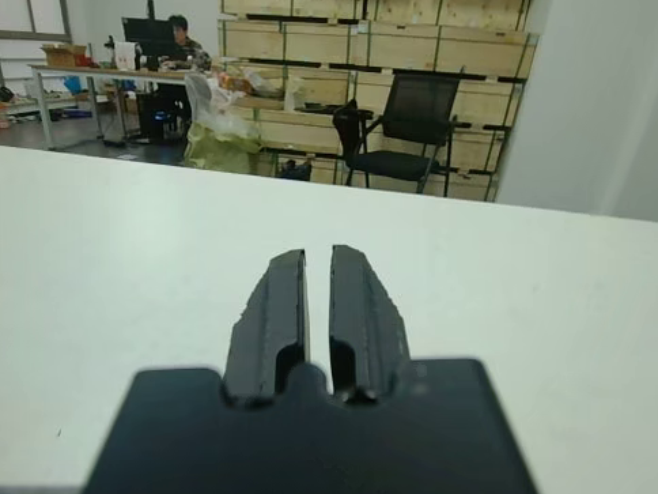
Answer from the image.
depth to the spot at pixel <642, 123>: 211cm.
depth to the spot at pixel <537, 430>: 21cm.
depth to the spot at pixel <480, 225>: 48cm.
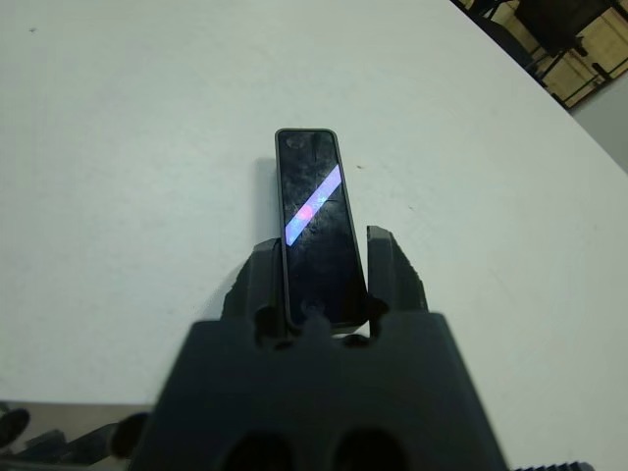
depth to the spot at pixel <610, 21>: 157cm.
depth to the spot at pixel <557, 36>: 161cm.
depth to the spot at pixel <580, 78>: 181cm.
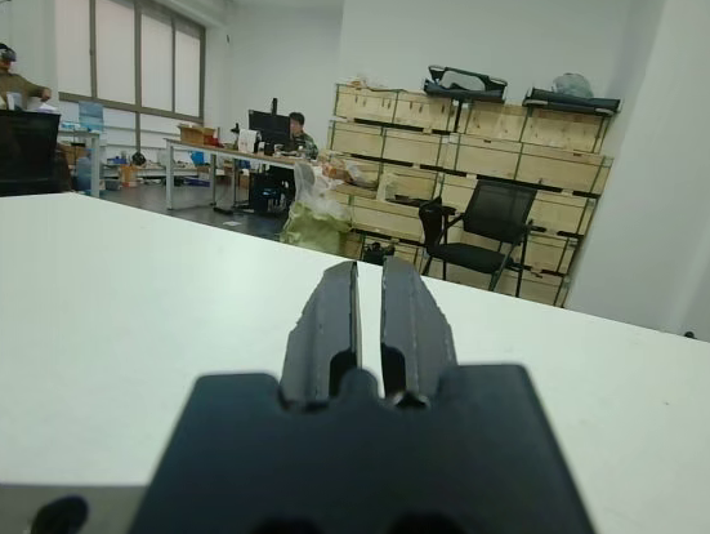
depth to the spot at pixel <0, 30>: 304cm.
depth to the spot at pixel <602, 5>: 254cm.
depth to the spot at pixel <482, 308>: 51cm.
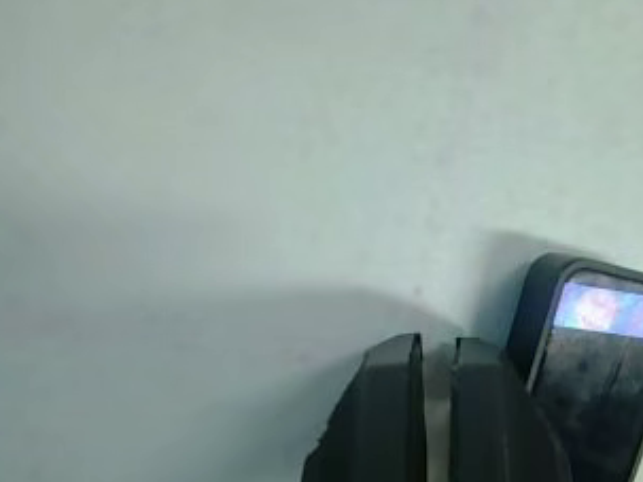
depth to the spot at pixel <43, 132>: 11cm.
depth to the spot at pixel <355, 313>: 11cm.
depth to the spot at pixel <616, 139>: 11cm.
